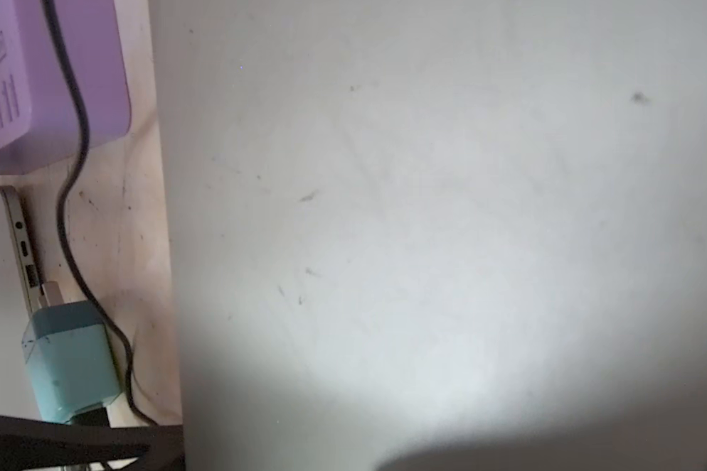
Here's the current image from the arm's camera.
Input: width of the teal charger @ 70,367? Roughly is fine.
Output: 4 centimetres
Input: Quick one: depth of the teal charger @ 70,367? Roughly is fine.
Output: 21 centimetres
